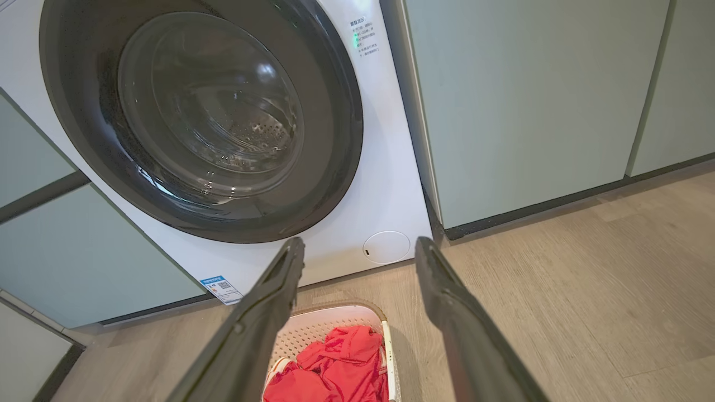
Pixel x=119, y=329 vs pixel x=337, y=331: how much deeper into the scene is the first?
roughly 37.4 cm
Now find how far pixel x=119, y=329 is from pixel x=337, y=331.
roughly 87.8 cm
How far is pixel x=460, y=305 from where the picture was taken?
roughly 7.7 cm
